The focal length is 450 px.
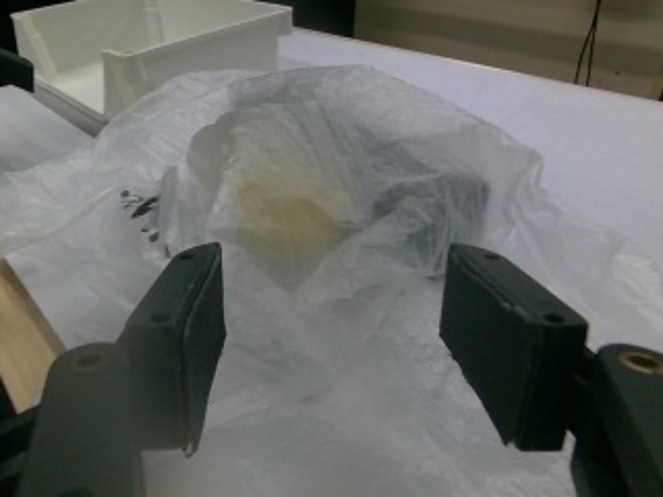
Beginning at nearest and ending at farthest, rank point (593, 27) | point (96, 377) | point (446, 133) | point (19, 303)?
point (96, 377) → point (446, 133) → point (19, 303) → point (593, 27)

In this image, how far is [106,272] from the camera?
0.878ft

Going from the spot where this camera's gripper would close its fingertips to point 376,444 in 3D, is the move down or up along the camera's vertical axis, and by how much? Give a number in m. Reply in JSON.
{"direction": "down", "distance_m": 0.072}

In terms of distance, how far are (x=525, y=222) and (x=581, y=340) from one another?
0.533 ft

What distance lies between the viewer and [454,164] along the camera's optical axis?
0.207 meters

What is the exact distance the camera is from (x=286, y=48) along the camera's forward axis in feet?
2.019

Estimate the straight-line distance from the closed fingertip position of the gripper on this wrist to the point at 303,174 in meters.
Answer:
0.077

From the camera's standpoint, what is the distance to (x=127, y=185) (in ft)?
0.952

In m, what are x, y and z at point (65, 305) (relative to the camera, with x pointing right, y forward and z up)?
(-0.154, 0.247, -0.033)

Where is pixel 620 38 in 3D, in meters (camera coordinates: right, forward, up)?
(0.788, 1.297, 0.578)

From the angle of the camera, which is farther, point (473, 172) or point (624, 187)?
point (624, 187)

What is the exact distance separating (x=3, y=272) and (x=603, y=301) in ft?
1.153

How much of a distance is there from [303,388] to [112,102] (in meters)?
0.318

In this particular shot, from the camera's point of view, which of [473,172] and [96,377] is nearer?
[96,377]

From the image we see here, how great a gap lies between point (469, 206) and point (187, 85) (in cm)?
22.6

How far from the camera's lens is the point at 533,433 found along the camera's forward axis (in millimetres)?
76

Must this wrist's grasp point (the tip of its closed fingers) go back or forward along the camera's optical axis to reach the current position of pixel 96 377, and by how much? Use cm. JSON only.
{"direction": "back", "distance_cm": 5.4}

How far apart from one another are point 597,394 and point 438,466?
0.406 ft

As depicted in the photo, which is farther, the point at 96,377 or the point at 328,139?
the point at 328,139

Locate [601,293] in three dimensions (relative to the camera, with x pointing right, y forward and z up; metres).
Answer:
(0.113, 0.199, -0.019)

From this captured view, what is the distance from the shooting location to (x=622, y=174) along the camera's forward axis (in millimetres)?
338

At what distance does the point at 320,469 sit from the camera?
174mm

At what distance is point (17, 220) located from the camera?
270mm

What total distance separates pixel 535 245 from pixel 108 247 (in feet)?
0.822

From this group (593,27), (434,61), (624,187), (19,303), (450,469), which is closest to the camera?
(450,469)

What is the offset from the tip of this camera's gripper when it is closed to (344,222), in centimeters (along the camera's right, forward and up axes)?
(0.6, 6.7, 1.7)

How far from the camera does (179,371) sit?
0.069 meters
